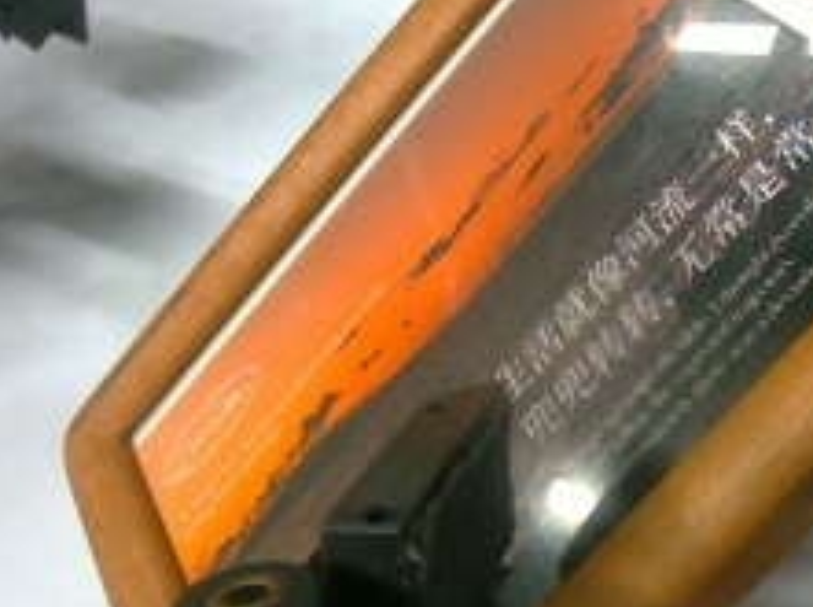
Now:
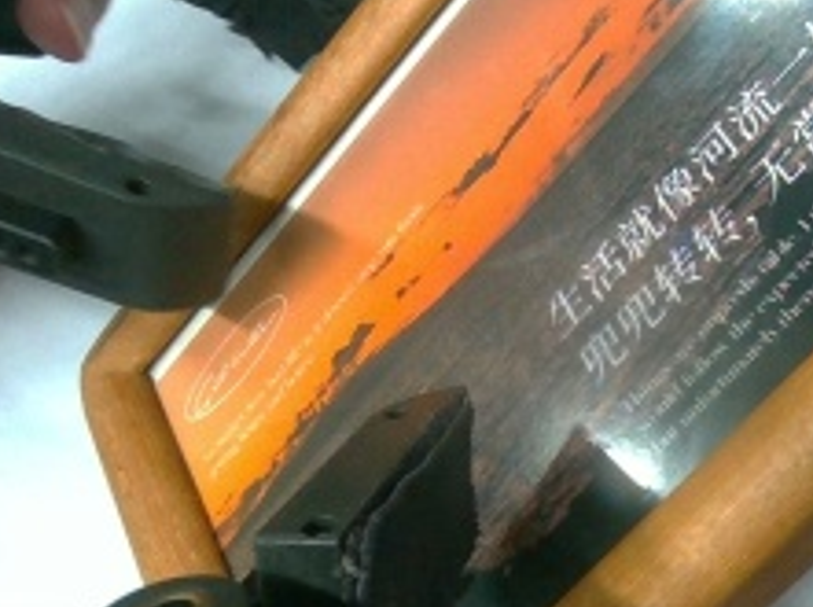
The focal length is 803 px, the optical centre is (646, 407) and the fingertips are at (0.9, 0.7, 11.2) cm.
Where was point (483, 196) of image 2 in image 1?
[438, 278]
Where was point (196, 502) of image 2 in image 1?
[172, 560]
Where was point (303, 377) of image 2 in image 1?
[274, 442]
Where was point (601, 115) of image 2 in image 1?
[542, 207]
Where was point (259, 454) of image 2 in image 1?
[232, 514]
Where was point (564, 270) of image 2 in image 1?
[509, 346]
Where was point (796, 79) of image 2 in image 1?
[707, 179]
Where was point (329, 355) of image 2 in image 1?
[298, 421]
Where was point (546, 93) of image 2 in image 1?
[494, 187]
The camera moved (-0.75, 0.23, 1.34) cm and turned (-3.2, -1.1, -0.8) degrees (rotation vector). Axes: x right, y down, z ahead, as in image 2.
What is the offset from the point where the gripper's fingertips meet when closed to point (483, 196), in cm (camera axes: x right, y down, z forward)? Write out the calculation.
Same point in image 1: (438, 278)
Lens distortion: small
With the camera's turn undone = (438, 278) rotated by (3.2, 1.1, 0.8) degrees = (454, 229)
Parallax in y = 229 − 196 = 33 px
Pixels from centre = 229 − 407 = -178 px
Depth = (focal length × move down − pixels from centre × move ahead) / parallax = (803 × 0.23 − (-178) × 1.34) / 33 = (184.69 − (-238.52)) / 33 = 423.21 / 33 = 12.8 cm
Right of the camera = (x − centre x) × depth / focal length = (483 − 646) × 12.8 / 803 = -2.6 cm
Down from the camera = (y − centre y) × depth / focal length = (196 − 407) × 12.8 / 803 = -3.4 cm
Offset = (right, down, depth) − fingertips = (-2.6, -3.4, 12.8) − (0.9, 0.7, 11.2) = (-3.5, -4.1, 1.6) cm
Between the fingers? no
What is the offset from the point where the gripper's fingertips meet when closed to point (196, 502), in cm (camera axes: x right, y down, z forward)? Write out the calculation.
Same point in image 1: (172, 560)
Lens distortion: small
With the camera's turn undone = (172, 560) rotated by (3.2, 1.1, 0.8) degrees = (195, 506)
Parallax in y = 506 − 502 = 4 px, too small to triangulate
Depth ≈ 13.6 cm
Right of the camera = (x − centre x) × depth / focal length = (196 − 646) × 13.6 / 803 = -7.6 cm
Down from the camera = (y − centre y) × depth / focal length = (502 − 407) × 13.6 / 803 = 1.6 cm
Offset = (right, down, depth) − fingertips = (-7.6, 1.6, 13.6) − (0.9, 0.7, 11.2) = (-8.5, 0.9, 2.4) cm
Between the fingers? no
